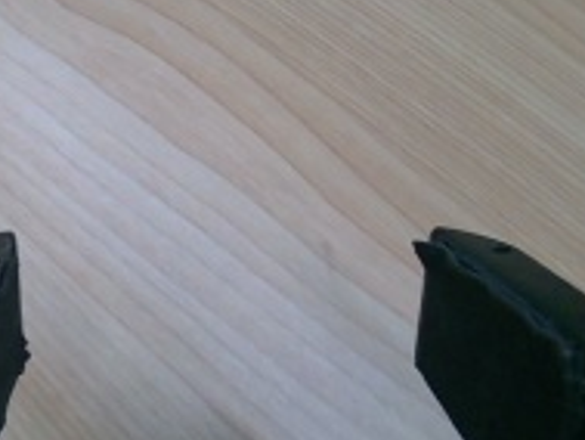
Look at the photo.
1. The spot at pixel (530, 357) vs the spot at pixel (434, 144): is the first one nearer the camera?
Yes.
2. Order the spot at pixel (181, 171) and the spot at pixel (323, 75) by distance to the camera: which is closest?
spot at pixel (181, 171)
3. What's the depth of the spot at pixel (23, 202) in this frame (centimetres)? Number only.
14.4
4. Are the camera and the spot at pixel (159, 131) separated by more than 10 centimeters?
Yes.
5. depth of the spot at pixel (131, 252)
Answer in centimetres. Number only.
14.7
